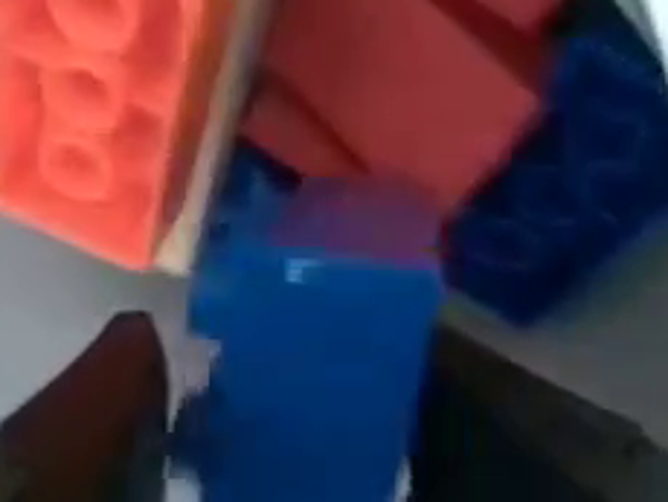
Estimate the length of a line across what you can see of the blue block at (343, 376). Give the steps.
Real size ≈ 2.1 cm
Edges: (215, 351), (420, 392)
Size in the image = √((420 - 215)² + (392 - 351)²) = 209 px
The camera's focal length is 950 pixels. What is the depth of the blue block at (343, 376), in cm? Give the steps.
Depth = focal length · real size / size in the image = 950 · 2.1 / 209 = 9.5 cm
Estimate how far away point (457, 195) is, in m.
0.146
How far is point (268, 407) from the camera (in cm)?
9.6
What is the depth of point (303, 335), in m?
0.094
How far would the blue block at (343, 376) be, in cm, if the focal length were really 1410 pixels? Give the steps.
Depth = focal length · real size / size in the image = 1410 · 2.1 / 209 = 14.2 cm
